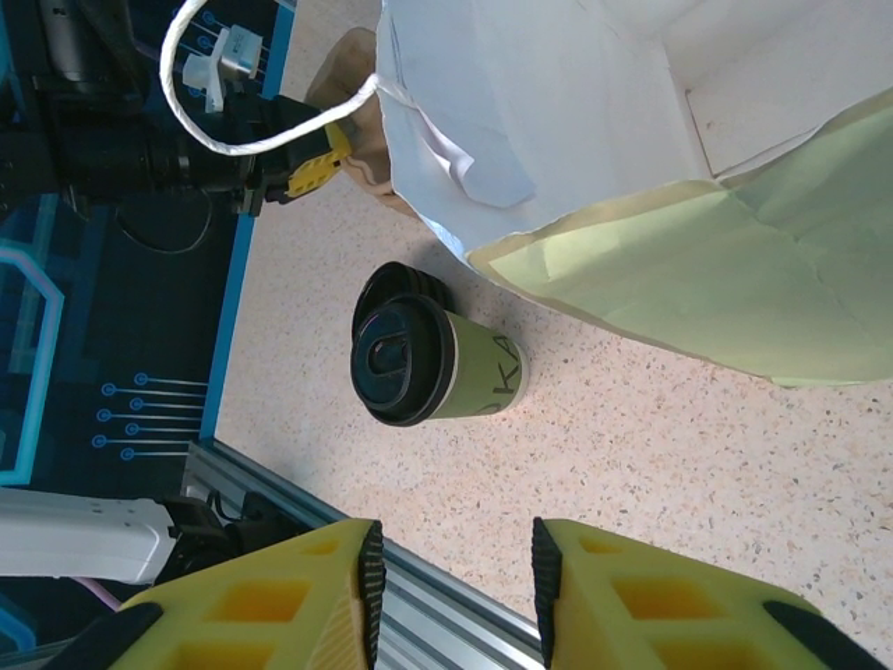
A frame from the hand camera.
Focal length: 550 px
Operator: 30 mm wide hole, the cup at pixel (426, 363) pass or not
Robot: no
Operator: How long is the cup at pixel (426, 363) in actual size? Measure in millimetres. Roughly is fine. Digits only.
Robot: 122
